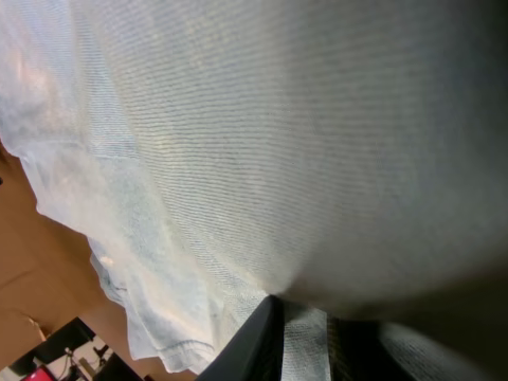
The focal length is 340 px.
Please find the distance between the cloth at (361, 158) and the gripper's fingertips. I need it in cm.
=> 5 centimetres.
